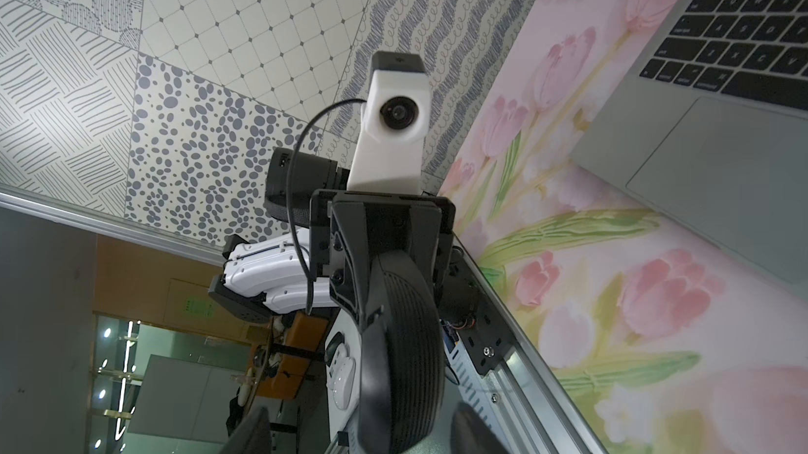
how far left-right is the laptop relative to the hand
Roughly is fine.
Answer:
28 centimetres to the right.
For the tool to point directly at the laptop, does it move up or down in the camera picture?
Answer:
Go up to aim at the laptop.
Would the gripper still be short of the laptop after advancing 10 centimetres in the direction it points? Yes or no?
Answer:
Yes
